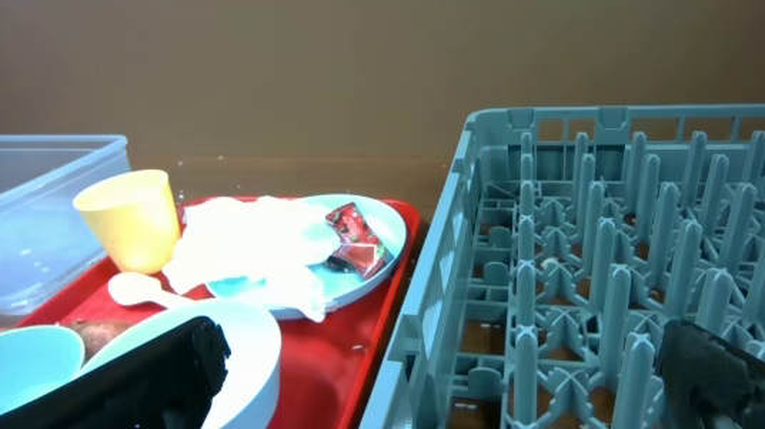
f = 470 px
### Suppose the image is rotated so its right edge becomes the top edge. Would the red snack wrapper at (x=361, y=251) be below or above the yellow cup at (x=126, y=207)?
above

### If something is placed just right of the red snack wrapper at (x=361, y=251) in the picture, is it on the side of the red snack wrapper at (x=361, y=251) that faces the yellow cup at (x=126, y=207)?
no

